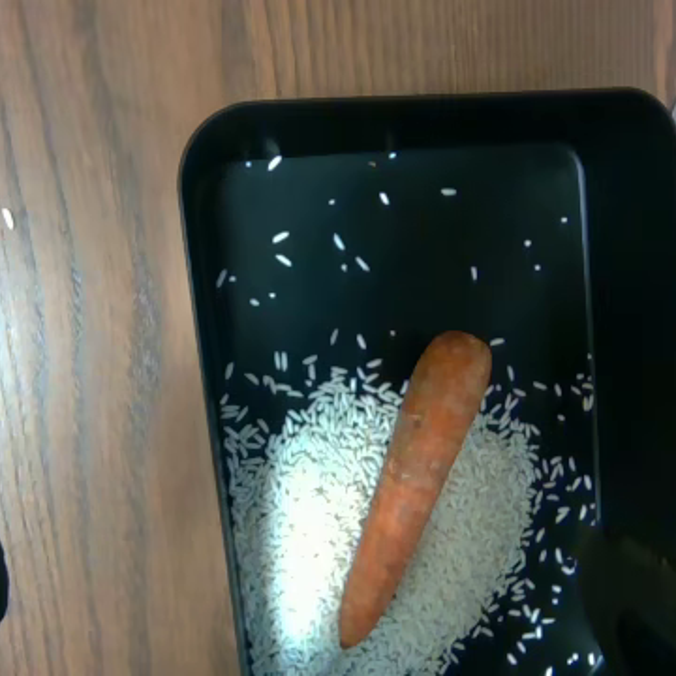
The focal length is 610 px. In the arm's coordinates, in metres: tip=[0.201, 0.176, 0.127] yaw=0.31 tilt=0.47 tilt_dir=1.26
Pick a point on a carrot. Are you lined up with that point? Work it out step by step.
Carrot: at (451, 378)
Where the gripper would land: (179, 400)
Gap right in the image ≈ 0.094 m
Gap up in the image ≈ 0.010 m
Image right, in the arm's axes = (cos(yaw), sin(yaw)) = (cos(0.31), sin(0.31)) = (0.952, 0.305)
Image up, in the arm's axes = (-sin(yaw), cos(yaw)) = (-0.305, 0.952)
Move = gap right × image right + gap up × image up = 0.094 × (0.952, 0.305) + 0.010 × (-0.305, 0.952) = (0.086, 0.038) m
Target = tip + move = (0.201, 0.176) + (0.086, 0.038) = (0.287, 0.214) m
Length of the move = √(0.086² + 0.038²) = 0.094 m
Lined up (within 0.02 m)? 0.094 ≥ 0.02, so no
